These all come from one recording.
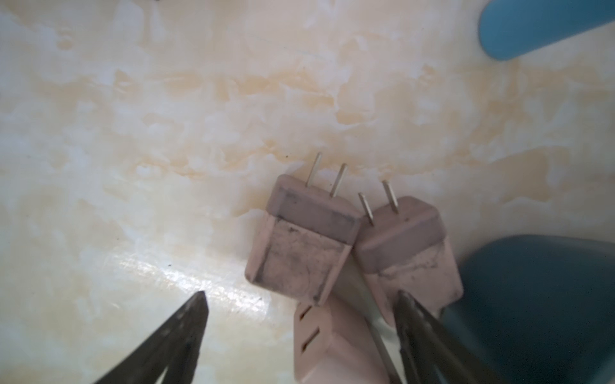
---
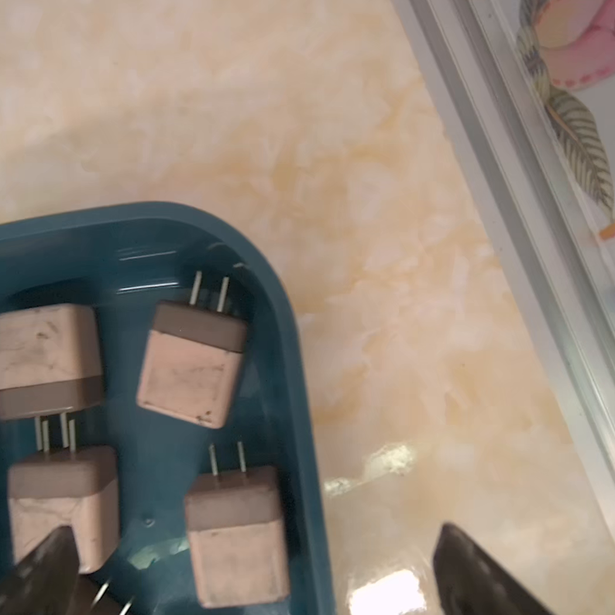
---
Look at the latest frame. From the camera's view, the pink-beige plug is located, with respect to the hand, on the left.
